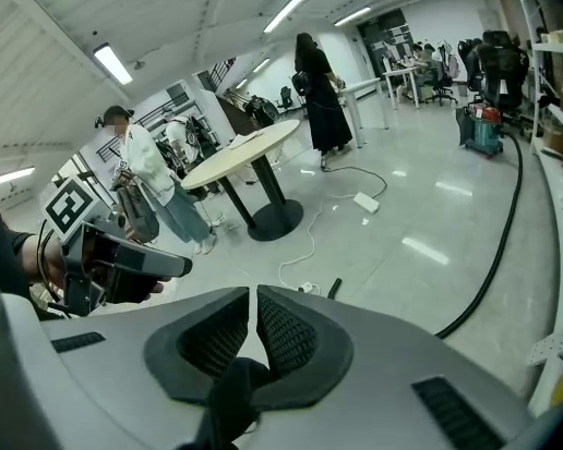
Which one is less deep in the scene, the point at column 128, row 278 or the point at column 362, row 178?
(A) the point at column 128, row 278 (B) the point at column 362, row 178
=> A
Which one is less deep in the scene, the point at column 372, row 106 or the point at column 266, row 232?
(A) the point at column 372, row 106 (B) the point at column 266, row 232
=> B
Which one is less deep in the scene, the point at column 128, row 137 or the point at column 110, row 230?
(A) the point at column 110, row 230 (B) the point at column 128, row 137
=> A
